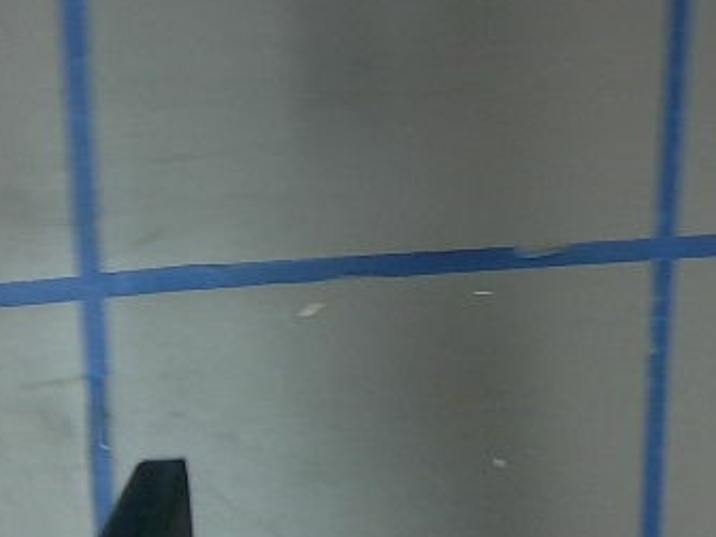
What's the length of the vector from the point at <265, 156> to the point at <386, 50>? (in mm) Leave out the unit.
64

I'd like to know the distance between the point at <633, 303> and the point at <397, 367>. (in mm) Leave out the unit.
106

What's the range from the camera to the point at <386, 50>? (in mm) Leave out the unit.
395

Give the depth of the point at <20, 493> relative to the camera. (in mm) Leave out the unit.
422

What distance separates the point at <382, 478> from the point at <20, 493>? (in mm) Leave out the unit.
151

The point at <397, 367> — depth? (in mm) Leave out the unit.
425

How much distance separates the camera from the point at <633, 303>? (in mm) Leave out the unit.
428

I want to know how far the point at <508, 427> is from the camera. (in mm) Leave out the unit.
436

